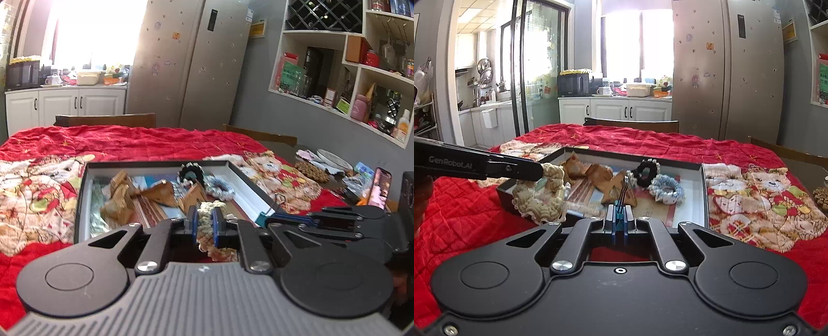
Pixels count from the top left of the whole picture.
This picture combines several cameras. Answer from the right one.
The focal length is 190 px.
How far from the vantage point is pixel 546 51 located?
6.449ft

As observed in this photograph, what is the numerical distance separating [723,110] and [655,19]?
1.485m

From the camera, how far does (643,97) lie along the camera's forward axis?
5.993ft

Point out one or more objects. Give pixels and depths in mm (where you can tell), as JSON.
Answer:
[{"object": "cream crocheted scrunchie", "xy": [541, 197]}, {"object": "small teal binder clip", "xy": [620, 222]}, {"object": "red quilted cloth", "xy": [466, 207], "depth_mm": 276}, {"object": "pale blue scrunchie", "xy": [667, 190]}]

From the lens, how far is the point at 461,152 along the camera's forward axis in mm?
92

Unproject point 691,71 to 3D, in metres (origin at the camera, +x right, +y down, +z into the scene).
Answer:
(0.528, -0.678, 1.241)

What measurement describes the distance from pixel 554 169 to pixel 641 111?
5.830 feet

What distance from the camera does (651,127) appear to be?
34.76 inches

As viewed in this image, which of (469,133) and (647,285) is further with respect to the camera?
(469,133)

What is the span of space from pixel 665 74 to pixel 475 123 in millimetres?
3317

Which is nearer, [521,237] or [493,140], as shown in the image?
[521,237]

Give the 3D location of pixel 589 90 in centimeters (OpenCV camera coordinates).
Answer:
(-33.4, -80.7, 203.9)

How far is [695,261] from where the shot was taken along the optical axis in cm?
6.3

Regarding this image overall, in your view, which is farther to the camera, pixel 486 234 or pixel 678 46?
pixel 678 46

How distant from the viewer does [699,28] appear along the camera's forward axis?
1.079 meters

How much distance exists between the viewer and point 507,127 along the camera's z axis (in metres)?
2.392

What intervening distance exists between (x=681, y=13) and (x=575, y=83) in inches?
54.60

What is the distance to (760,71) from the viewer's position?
1.021 metres
